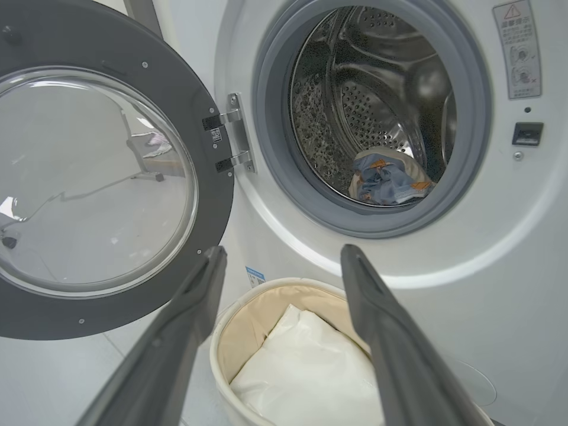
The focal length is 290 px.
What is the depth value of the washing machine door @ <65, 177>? 37.3 centimetres
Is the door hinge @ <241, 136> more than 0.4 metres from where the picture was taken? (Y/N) Y
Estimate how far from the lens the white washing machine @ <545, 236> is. 28.7 centimetres
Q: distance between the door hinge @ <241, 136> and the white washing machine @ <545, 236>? 44.8 centimetres
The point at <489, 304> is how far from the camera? 35.8 centimetres
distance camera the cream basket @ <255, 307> 55.9 centimetres
